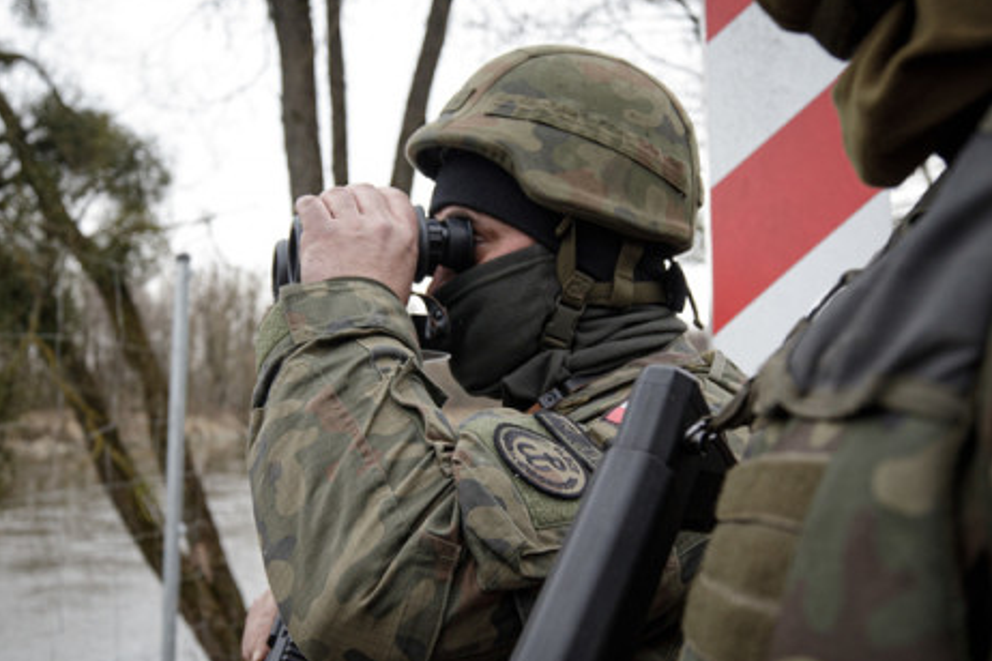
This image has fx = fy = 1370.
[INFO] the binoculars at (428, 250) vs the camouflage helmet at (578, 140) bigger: the camouflage helmet
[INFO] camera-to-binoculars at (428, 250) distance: 4.3 feet
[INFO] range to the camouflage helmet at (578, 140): 4.4 feet
